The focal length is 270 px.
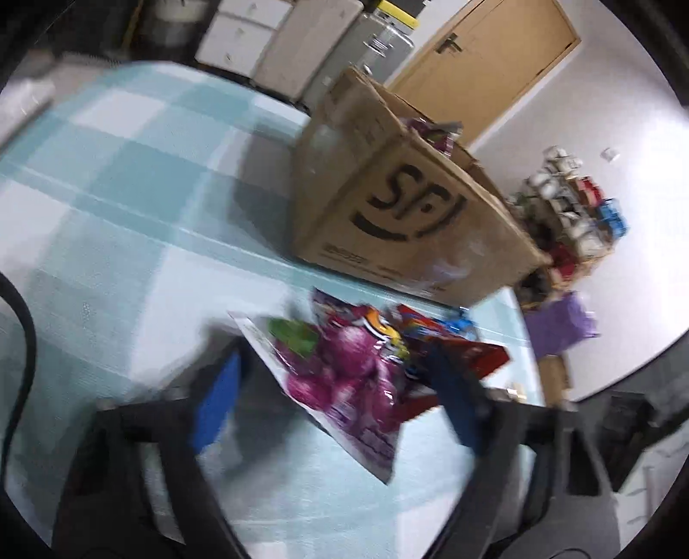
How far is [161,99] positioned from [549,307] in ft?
6.71

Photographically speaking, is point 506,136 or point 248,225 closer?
point 248,225

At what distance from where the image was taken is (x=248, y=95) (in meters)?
0.32

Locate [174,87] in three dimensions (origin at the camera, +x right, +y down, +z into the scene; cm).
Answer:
(-21.4, -24.6, 23.7)

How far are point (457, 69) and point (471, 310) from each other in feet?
7.77

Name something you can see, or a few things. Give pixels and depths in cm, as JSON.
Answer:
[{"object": "purple snack bag", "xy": [345, 374], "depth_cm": 11.6}]

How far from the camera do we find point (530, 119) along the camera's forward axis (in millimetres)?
1780

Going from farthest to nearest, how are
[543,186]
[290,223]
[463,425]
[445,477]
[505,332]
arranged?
[543,186]
[505,332]
[290,223]
[445,477]
[463,425]

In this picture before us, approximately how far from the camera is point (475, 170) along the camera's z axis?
0.32 meters

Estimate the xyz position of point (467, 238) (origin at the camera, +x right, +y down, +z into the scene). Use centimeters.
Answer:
(9.9, -2.8, 18.6)

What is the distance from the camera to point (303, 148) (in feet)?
0.82

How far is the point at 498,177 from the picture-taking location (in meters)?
2.08

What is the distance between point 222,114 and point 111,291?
0.815 ft

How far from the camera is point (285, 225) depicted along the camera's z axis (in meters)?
0.23

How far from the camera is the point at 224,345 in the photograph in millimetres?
146

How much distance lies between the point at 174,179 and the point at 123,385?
0.16 meters

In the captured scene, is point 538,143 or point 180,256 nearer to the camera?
point 180,256

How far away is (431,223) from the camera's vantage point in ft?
0.56
